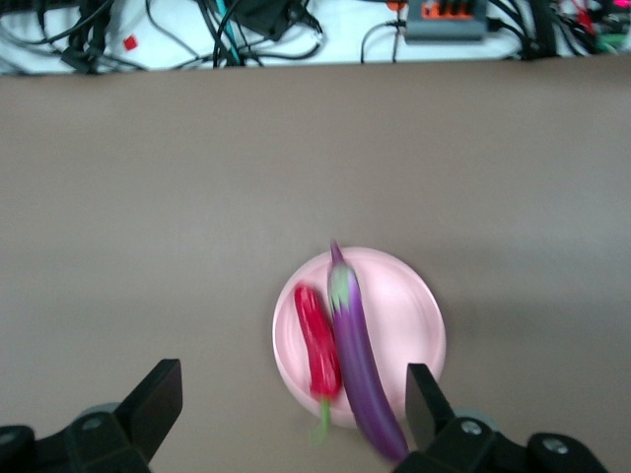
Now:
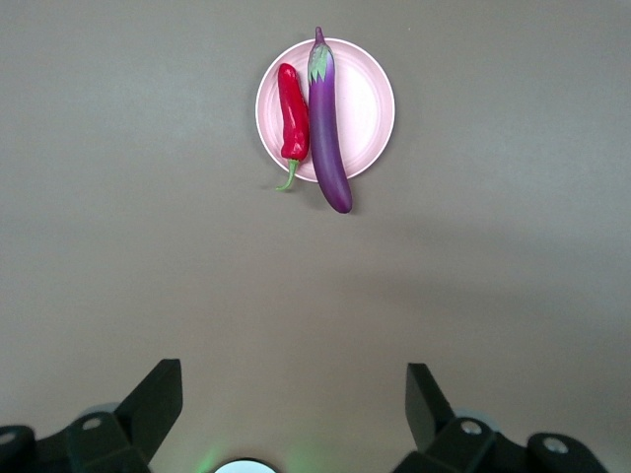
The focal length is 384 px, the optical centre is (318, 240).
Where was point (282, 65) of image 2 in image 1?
[298, 287]
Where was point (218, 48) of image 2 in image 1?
[227, 272]
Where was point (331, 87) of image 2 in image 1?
[359, 313]
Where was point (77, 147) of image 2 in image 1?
[82, 395]
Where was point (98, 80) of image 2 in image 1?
[104, 320]
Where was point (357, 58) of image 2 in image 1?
[386, 266]
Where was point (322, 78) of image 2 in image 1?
[347, 306]
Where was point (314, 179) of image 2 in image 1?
[353, 416]
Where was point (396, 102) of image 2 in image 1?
[443, 311]
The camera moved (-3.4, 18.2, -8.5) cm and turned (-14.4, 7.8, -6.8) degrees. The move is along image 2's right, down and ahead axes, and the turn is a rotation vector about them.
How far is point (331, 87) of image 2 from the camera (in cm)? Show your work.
Same point in image 1: (359, 313)
Lens distortion: small
Without the rotation = (359, 313) rotated by (14.4, -7.8, 6.8) degrees = (303, 217)
Shift in y = 217 − 87 = 130 px
Pixels from centre = 217 − 240 = -23 px
Depth = (focal length × move down − pixels from centre × move ahead) / shift = (384 × 18.2 − (-23) × (-8.5)) / 130 = (6988.8 − 195.5) / 130 = 6793.3 / 130 = 52.3 cm
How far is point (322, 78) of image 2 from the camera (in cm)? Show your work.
Same point in image 1: (347, 306)
Lens distortion: small
Without the rotation = (347, 306) rotated by (14.4, -7.8, 6.8) degrees = (292, 209)
Shift in y = 209 − 78 = 131 px
Pixels from centre = 209 − 240 = -31 px
Depth = (focal length × move down − pixels from centre × move ahead) / shift = (384 × 18.2 − (-31) × (-8.5)) / 131 = (6988.8 − 263.5) / 131 = 6725.3 / 131 = 51.3 cm
